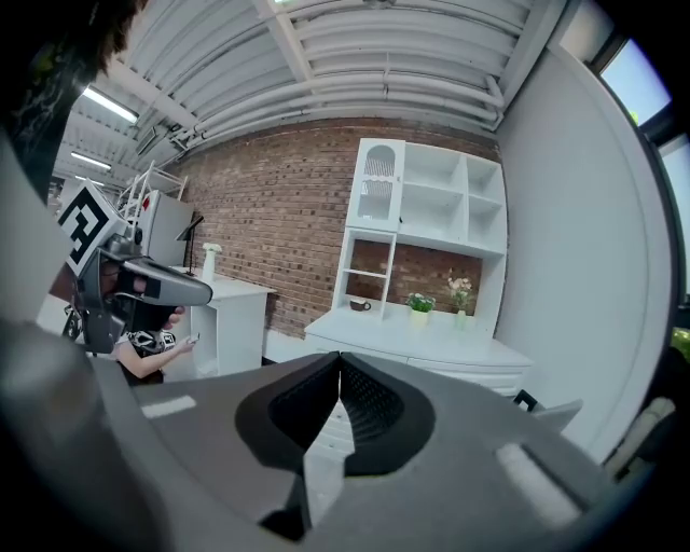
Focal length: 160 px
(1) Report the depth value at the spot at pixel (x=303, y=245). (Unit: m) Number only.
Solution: 1.32
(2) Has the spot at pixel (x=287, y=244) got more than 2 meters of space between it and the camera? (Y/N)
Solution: N
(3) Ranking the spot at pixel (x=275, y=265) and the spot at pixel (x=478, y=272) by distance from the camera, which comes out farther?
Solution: spot at pixel (x=275, y=265)
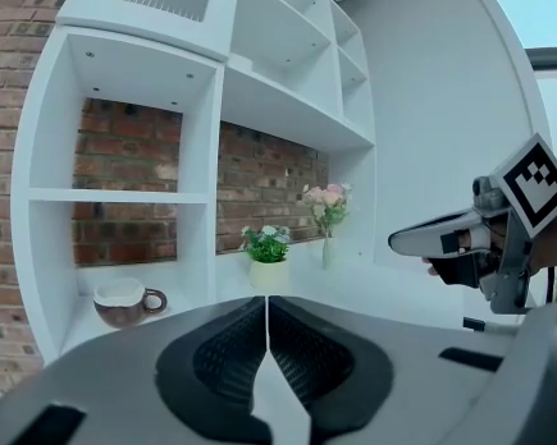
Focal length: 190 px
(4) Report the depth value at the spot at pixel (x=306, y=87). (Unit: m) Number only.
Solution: 0.61
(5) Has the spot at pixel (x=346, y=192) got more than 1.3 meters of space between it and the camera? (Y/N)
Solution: N
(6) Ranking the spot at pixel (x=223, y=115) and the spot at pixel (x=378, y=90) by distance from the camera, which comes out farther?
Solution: spot at pixel (x=378, y=90)
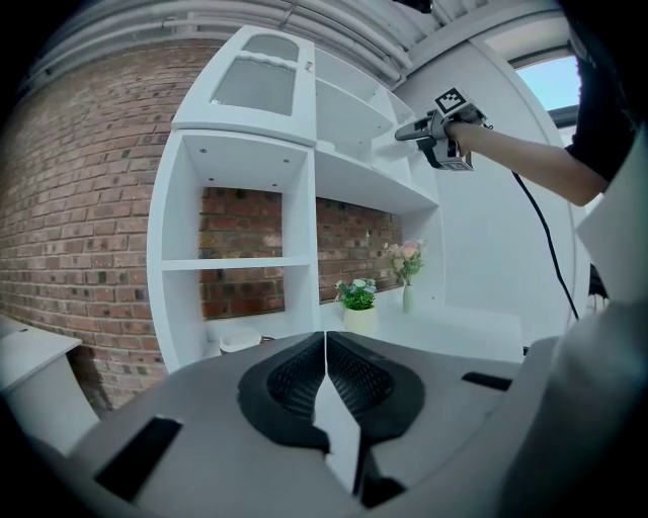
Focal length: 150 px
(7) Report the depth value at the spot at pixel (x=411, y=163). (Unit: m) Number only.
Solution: 0.71
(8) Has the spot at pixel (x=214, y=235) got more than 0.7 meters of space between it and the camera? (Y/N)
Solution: N
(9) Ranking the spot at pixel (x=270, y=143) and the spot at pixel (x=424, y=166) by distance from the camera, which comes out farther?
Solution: spot at pixel (x=424, y=166)
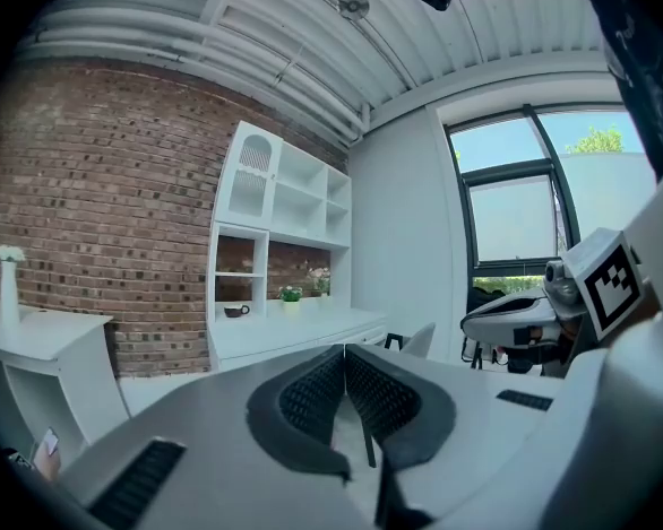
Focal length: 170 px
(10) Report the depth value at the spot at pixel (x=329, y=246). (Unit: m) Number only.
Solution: 1.41
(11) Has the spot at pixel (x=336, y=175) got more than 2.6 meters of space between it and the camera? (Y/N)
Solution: N
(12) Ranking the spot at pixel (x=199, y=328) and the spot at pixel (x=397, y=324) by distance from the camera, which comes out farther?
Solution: spot at pixel (x=397, y=324)
